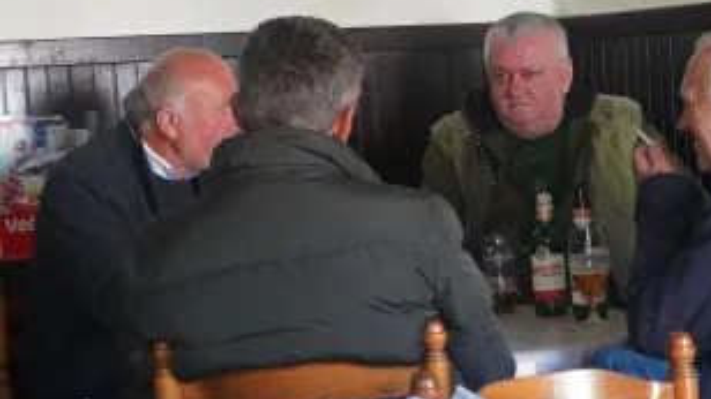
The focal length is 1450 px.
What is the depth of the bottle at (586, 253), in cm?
276.5
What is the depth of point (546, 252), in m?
2.78
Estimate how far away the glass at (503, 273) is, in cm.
283.7
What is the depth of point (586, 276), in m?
2.66
